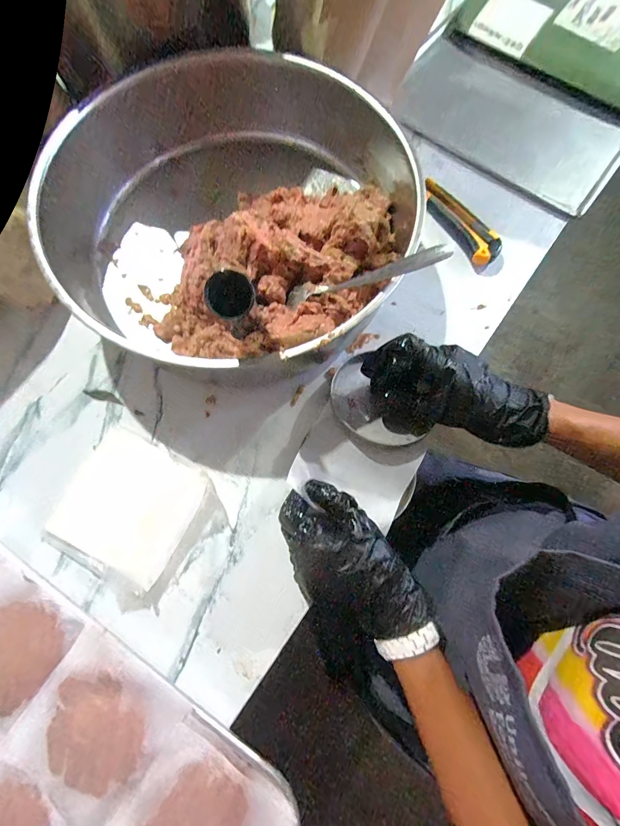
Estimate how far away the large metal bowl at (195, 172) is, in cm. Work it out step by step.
Opposite edges: (27, 210), (425, 210)
Actual size ~ 43.7 cm
Apparent size = 425 - 27 = 398 px
Focal length ~ 360 px
Depth = focal length * actual size / apparent size = 360 * 43.7 / 398 = 39.5 cm
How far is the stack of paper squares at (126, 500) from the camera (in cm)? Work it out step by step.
Opposite edges: (166, 449), (94, 562)
Actual size ~ 13.2 cm
Apparent size = sqrt((166 - 94)**2 + (562 - 449)**2) = 134 px
Depth = focal length * actual size / apparent size = 360 * 13.2 / 134 = 35.5 cm
